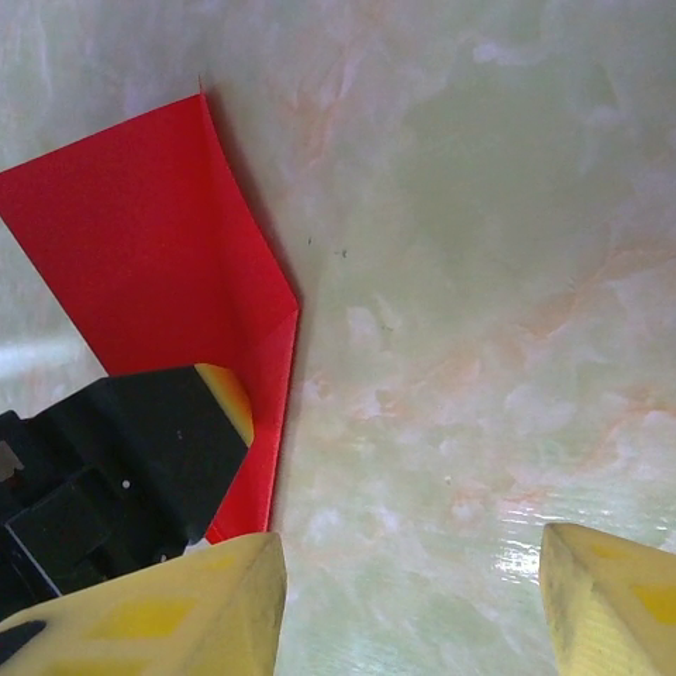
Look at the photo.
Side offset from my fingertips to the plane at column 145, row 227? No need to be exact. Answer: Left: 99mm.
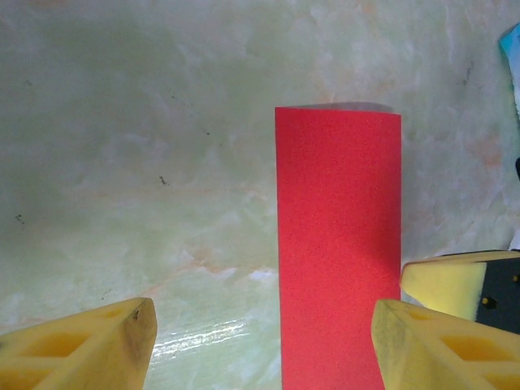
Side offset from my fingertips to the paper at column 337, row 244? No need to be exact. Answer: Right: 46mm.
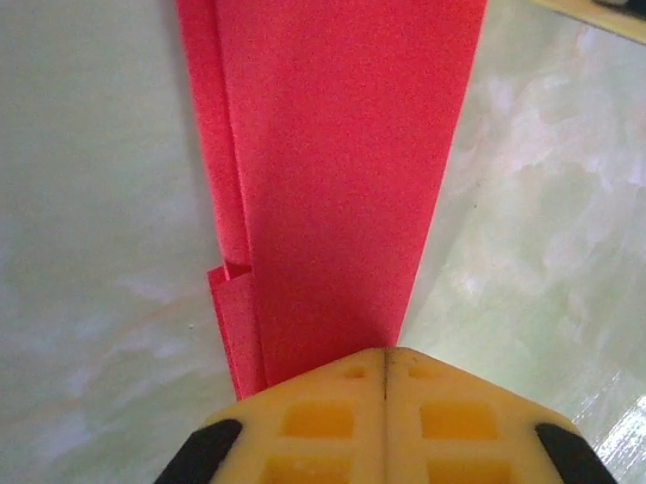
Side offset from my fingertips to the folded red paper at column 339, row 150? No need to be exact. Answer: Left: 8mm.
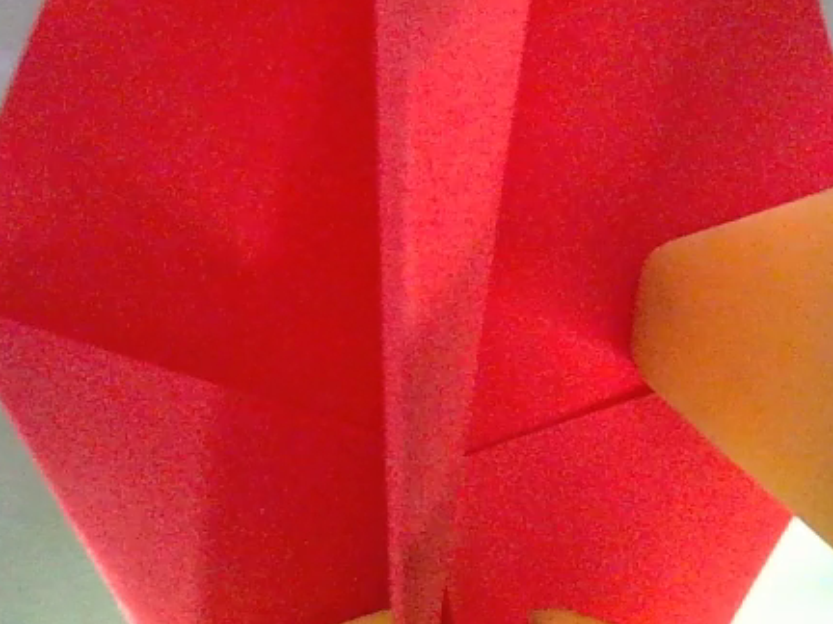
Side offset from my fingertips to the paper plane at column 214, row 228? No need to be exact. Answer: Left: 27mm.
